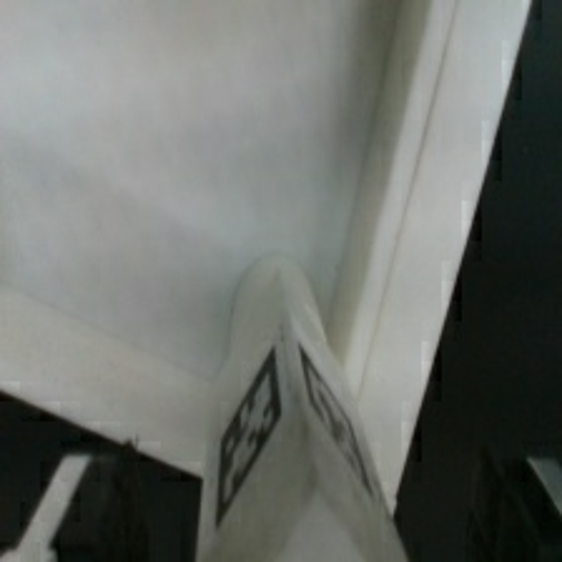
viewer distance to the spot at (332, 513) ... 6.0 cm
the spot at (144, 287) minus the spot at (101, 392) depth ... 2.1 cm
the spot at (242, 181) z-depth ... 14.0 cm
direct distance the spot at (189, 299)–the spot at (242, 181) ... 3.1 cm
distance camera to the spot at (189, 299) ... 14.6 cm
